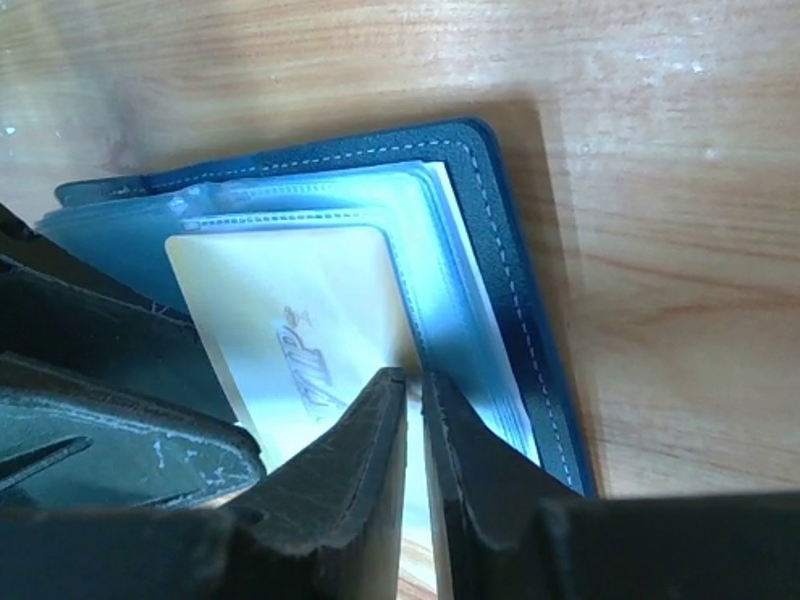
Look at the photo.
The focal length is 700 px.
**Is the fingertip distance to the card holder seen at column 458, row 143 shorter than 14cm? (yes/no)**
Yes.

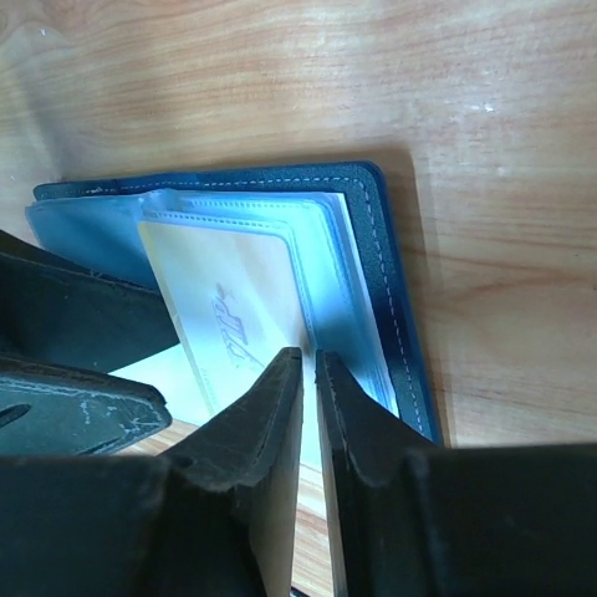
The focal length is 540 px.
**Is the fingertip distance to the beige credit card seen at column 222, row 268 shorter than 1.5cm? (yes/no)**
No.

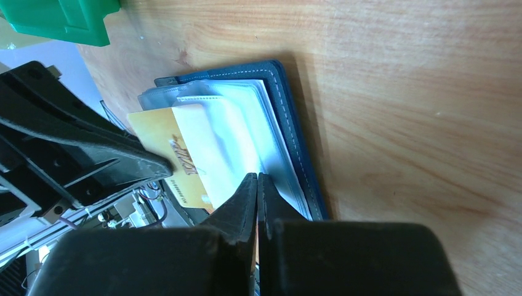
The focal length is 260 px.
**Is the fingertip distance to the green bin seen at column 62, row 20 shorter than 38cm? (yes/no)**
Yes.

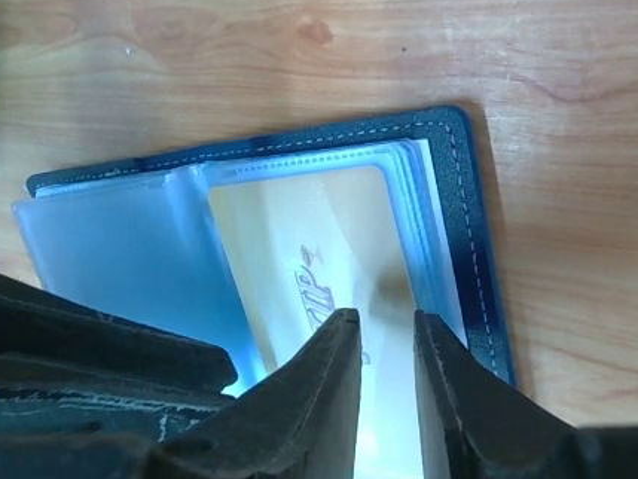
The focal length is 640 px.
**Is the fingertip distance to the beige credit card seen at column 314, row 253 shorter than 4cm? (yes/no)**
Yes.

